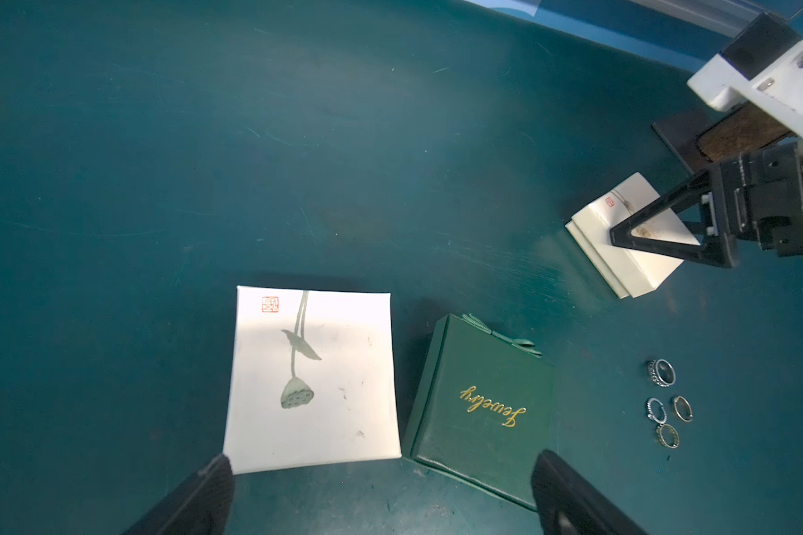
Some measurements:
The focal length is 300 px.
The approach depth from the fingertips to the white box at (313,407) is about 1.9in.
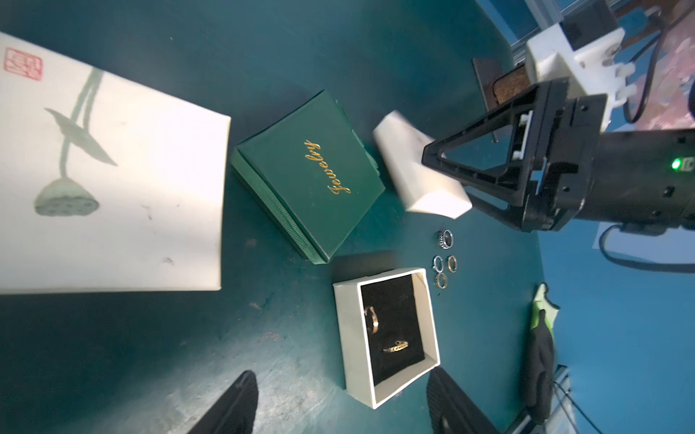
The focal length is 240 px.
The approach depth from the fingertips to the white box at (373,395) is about 1.6in.
